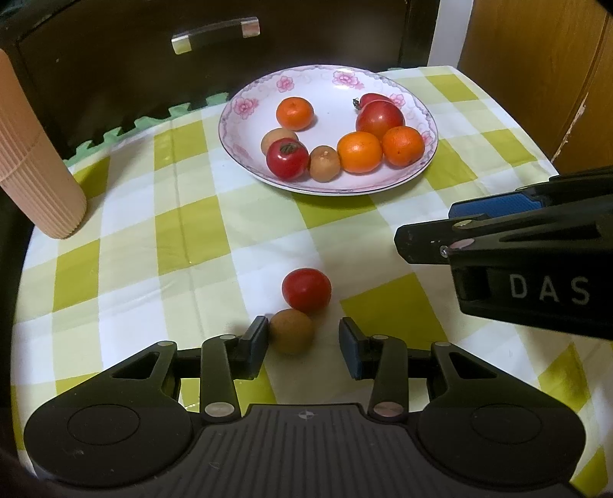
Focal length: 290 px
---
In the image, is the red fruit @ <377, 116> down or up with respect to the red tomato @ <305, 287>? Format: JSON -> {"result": "up"}
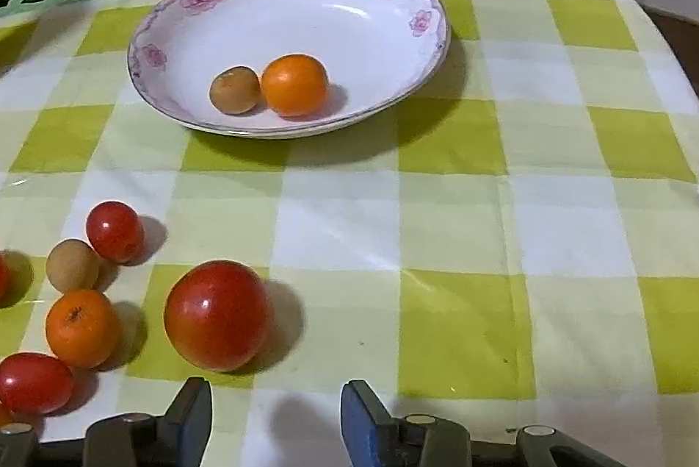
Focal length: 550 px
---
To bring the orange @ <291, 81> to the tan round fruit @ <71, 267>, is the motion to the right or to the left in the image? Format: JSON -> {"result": "left"}
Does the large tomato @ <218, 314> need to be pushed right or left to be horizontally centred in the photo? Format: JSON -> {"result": "right"}
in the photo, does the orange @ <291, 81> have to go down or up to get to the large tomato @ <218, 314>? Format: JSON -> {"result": "down"}
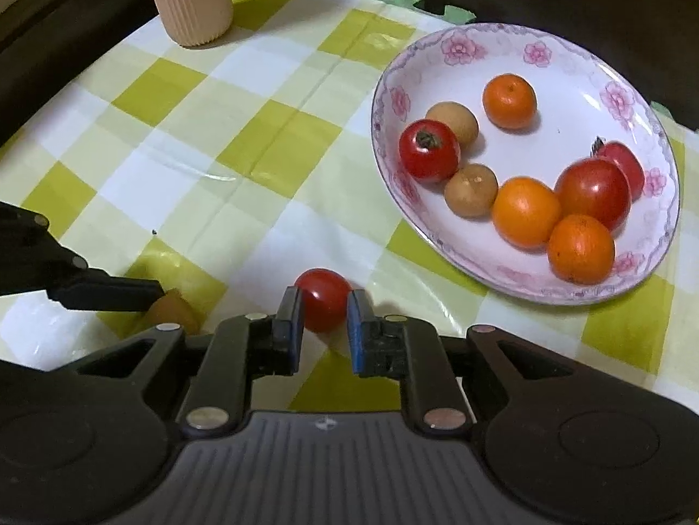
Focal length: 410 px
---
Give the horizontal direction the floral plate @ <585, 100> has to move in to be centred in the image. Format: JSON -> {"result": "left"}
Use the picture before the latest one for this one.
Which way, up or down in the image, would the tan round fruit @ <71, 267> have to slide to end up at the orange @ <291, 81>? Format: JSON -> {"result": "up"}
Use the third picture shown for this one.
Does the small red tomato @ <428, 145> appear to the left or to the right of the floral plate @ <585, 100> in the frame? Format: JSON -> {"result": "left"}
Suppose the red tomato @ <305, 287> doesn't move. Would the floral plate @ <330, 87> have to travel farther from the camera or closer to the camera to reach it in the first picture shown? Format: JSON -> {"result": "closer"}
